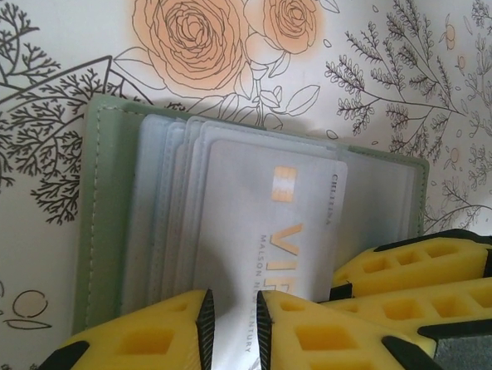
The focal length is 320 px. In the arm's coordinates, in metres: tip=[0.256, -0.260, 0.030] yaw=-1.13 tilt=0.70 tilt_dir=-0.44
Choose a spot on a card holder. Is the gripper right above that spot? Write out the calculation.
Card holder: at (105, 227)
Spot straight below the gripper: (226, 299)
Offset right in the image ≈ -0.032 m
Offset up in the image ≈ 0.024 m
Image right, in the arm's axes = (cos(yaw), sin(yaw)) = (cos(-1.13), sin(-1.13)) = (0.427, -0.904)
Image up, in the arm's axes = (-sin(yaw), cos(yaw)) = (0.904, 0.427)
Move = offset right · image right + offset up · image up = -0.032 · (0.427, -0.904) + 0.024 · (0.904, 0.427) = (0.008, 0.039) m
Target = tip + move = (0.256, -0.260) + (0.008, 0.039) = (0.264, -0.221) m
Length of the move = √(0.008² + 0.039²) = 0.040 m
Lined up (within 0.02 m)? 0.040 ≥ 0.02, so no
